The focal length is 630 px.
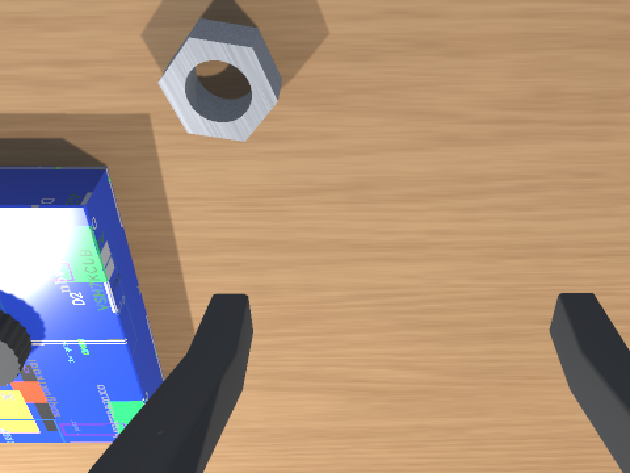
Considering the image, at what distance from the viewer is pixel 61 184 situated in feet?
0.892

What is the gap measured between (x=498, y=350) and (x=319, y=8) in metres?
0.212

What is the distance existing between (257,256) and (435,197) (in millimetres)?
92

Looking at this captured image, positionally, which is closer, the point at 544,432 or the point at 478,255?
the point at 478,255

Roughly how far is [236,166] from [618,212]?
0.586 feet

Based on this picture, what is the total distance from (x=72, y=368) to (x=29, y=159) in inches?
4.17

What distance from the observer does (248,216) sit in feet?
0.975

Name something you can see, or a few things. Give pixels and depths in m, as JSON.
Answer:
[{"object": "box", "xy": [55, 292], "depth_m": 0.289}, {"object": "nut", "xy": [210, 107], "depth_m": 0.252}]

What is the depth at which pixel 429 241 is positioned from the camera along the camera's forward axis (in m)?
0.302

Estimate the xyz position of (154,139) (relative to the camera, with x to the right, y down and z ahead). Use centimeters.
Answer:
(-6.9, -4.1, 27.4)

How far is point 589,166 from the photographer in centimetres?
27.3

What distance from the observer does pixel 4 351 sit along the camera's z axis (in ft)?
0.961

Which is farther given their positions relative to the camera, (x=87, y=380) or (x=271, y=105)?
(x=87, y=380)

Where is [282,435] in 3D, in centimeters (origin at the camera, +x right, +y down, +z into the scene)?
(-2.0, 12.7, 40.2)

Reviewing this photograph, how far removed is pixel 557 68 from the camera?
0.807ft

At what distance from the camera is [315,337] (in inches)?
13.61

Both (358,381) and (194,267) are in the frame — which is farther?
(358,381)

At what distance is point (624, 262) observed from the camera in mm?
305
